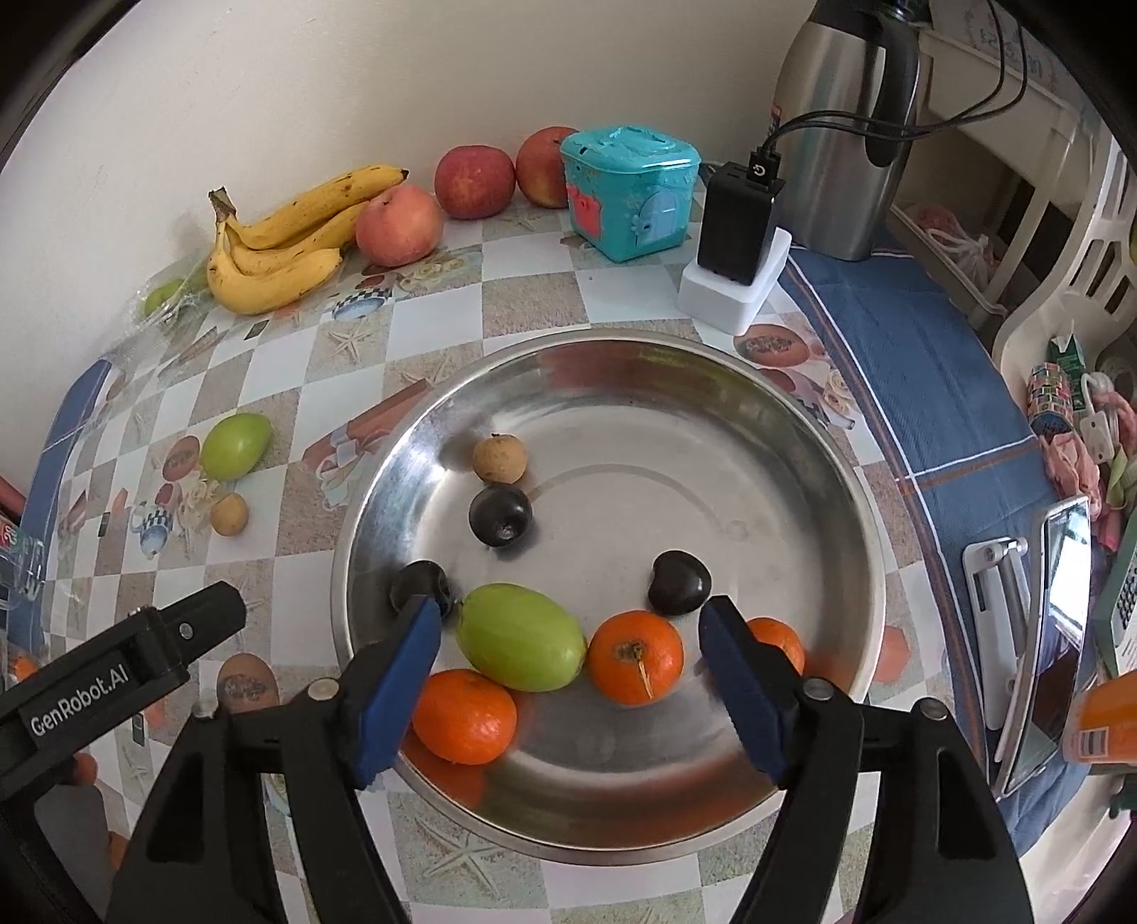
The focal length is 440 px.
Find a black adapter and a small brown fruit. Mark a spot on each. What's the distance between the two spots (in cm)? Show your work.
Black adapter: pixel (740, 207), depth ~ 18.4 cm
Small brown fruit: pixel (499, 457), depth ~ 19.6 cm
Gap across the image ~ 18.4 cm
Depth gap = 19.6 - 18.4 = 1.2 cm
Distance = sqrt(gap across the image**2 + depth gap**2) = sqrt(18.4**2 + 1.2**2) = 18.4 cm
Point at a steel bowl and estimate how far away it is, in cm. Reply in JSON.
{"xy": [661, 444], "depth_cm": 21.6}
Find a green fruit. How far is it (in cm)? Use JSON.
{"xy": [515, 633], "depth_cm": 14.8}
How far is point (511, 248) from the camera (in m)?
0.303
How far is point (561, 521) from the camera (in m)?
0.204
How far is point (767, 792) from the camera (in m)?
0.118
